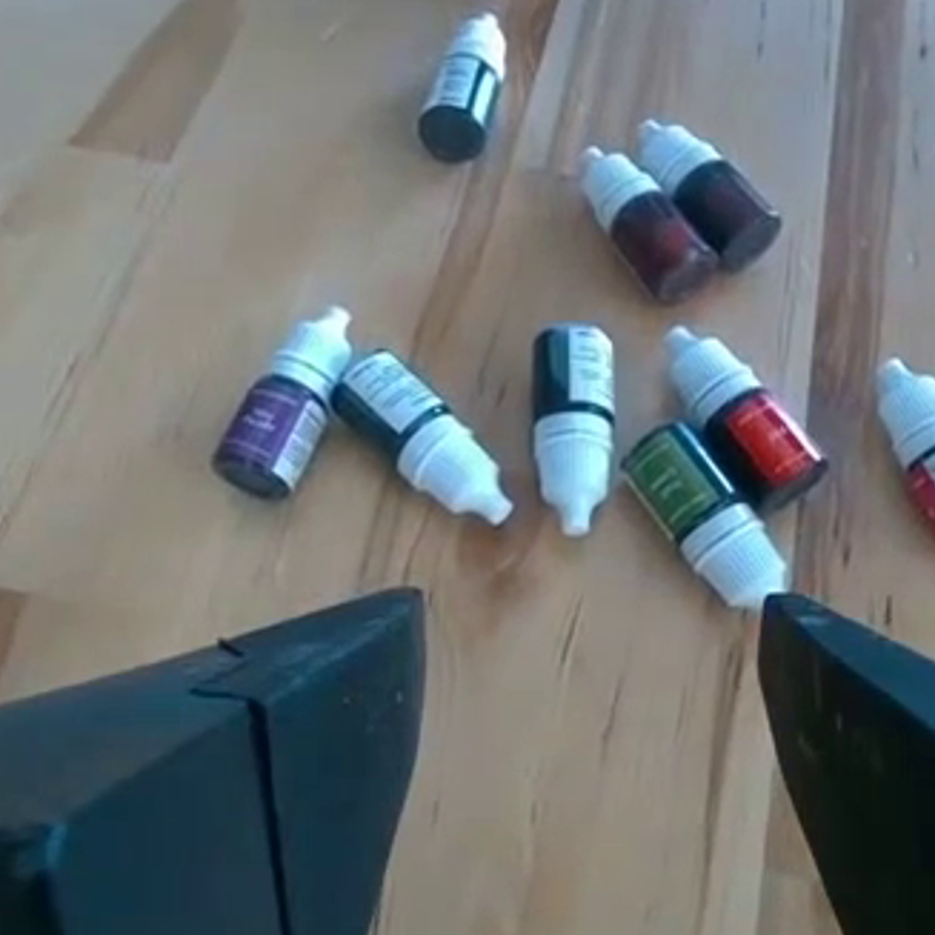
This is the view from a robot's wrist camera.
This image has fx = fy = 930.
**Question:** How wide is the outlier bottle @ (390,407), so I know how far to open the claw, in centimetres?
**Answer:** approximately 1.7 centimetres

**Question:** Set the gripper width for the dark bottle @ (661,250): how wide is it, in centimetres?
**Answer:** approximately 1.8 centimetres

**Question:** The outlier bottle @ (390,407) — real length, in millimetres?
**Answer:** approximately 48 millimetres

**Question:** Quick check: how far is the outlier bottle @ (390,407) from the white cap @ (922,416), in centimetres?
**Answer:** approximately 11.9 centimetres

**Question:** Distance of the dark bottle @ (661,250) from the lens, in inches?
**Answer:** approximately 9.0 inches

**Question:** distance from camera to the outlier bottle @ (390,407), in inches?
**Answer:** approximately 8.1 inches

